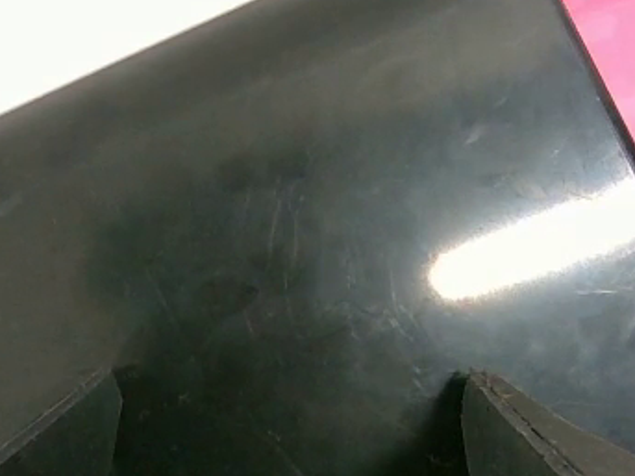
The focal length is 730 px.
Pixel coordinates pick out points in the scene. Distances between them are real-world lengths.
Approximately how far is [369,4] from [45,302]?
0.322ft

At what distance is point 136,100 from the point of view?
0.549 ft

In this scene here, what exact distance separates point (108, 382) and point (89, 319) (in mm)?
18

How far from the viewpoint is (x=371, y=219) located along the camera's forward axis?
0.523 feet

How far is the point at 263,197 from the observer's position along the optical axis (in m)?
0.161

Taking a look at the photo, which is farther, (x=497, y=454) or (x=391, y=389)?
(x=391, y=389)

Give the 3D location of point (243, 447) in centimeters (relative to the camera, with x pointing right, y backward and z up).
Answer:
(-1.6, -15.3, -4.5)

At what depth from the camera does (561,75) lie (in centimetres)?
16.3

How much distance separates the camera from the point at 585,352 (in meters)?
0.155

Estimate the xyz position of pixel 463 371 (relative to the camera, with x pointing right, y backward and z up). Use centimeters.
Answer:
(3.1, -15.5, -2.9)

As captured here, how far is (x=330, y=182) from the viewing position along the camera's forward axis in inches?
6.34

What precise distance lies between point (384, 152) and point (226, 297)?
47 mm

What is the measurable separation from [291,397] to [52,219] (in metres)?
0.066

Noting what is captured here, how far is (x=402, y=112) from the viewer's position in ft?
0.535

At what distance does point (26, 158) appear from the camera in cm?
16.5

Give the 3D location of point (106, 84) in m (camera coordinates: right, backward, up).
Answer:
(-0.049, -0.172, 0.036)

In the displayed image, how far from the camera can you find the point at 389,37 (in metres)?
0.166

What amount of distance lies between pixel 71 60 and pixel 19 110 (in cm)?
19.0

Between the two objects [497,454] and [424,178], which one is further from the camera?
[424,178]

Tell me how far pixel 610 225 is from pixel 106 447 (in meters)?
0.116

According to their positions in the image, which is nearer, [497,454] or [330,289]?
[497,454]
